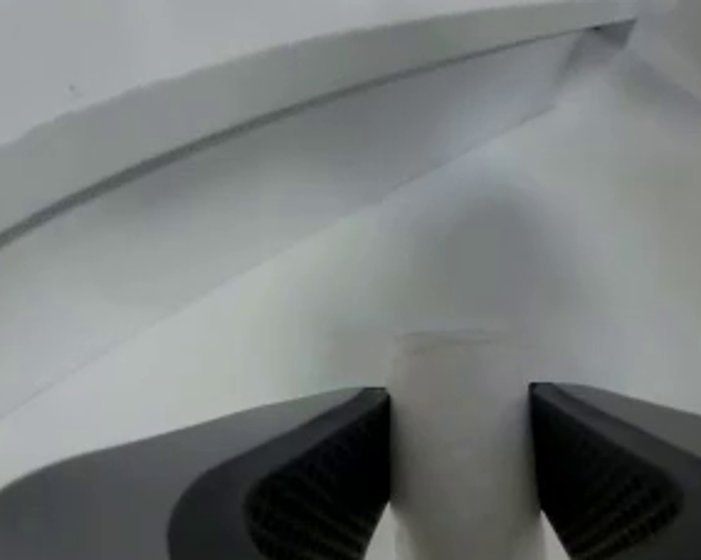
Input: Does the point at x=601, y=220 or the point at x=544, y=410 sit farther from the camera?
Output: point at x=601, y=220
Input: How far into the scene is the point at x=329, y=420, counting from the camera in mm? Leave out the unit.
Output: 88
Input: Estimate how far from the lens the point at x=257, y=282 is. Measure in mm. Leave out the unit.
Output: 186
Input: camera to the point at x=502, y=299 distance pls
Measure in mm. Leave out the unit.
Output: 175
